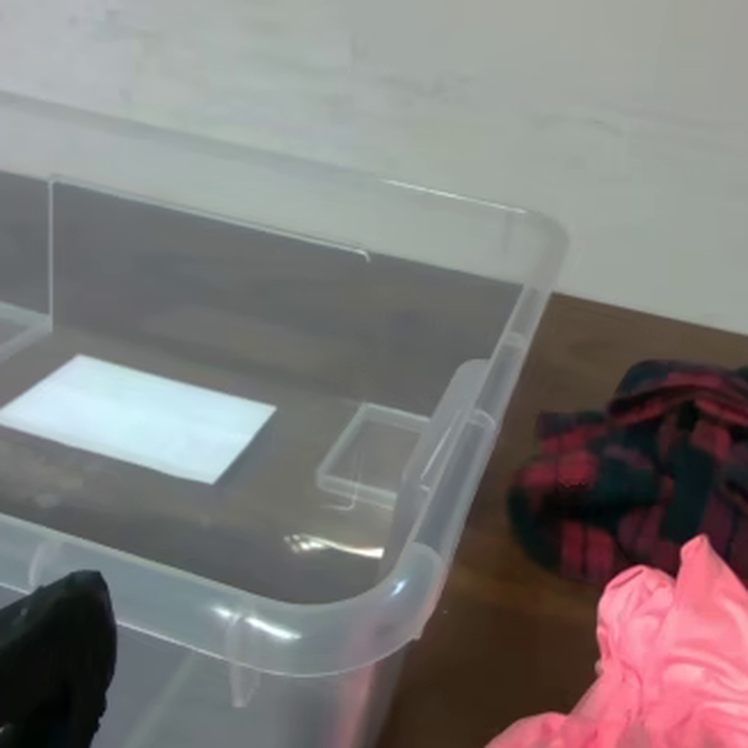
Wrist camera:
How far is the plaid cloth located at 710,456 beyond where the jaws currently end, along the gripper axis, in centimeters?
Still 22 centimeters.
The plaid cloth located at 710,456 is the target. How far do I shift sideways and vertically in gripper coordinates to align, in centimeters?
Move 10 centimeters right and 11 centimeters down.
